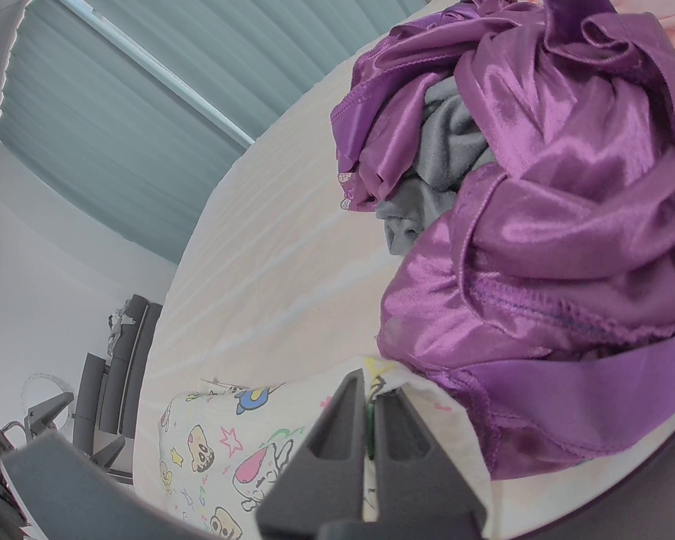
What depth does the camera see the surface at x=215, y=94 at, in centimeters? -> 108
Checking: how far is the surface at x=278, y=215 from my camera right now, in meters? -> 0.32
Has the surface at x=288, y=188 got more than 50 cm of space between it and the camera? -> No
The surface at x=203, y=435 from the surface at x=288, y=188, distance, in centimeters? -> 32
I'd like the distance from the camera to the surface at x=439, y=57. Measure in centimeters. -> 7
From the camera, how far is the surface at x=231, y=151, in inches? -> 56
